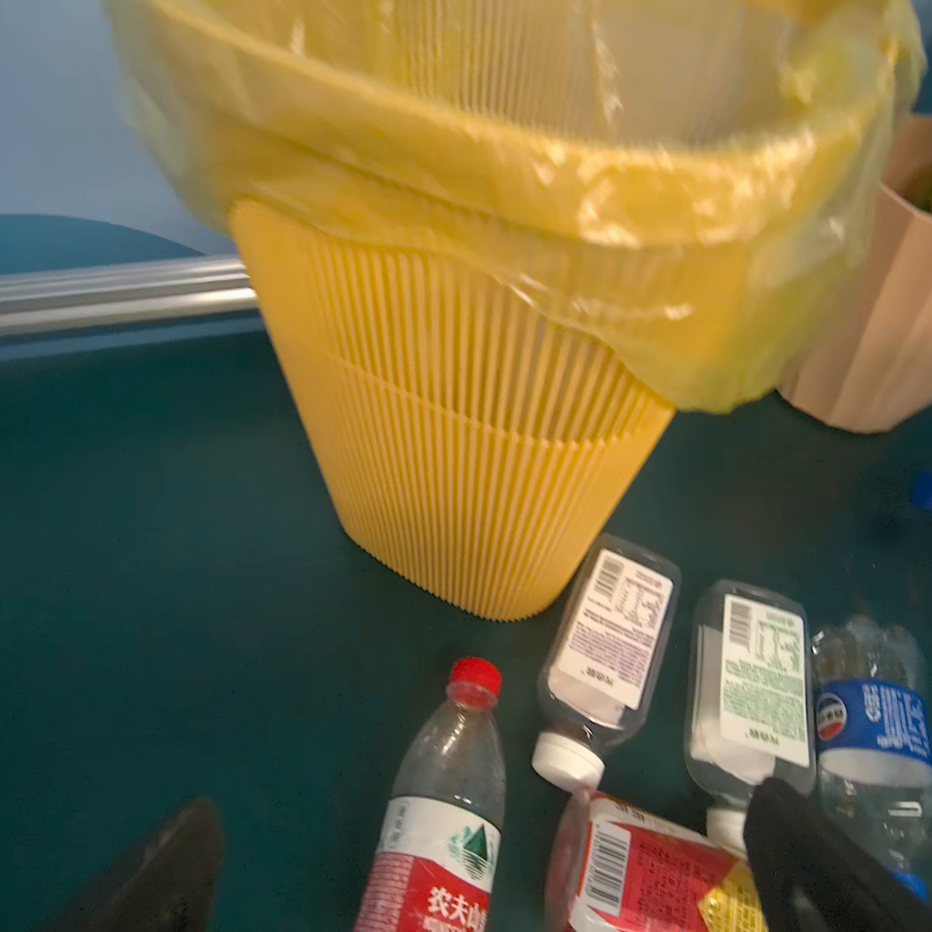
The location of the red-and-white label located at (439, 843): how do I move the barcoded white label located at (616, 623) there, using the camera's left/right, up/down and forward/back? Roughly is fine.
left: 11 cm, down: 8 cm, back: 10 cm
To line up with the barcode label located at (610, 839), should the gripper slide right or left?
right
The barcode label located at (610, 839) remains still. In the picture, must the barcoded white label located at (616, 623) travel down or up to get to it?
down
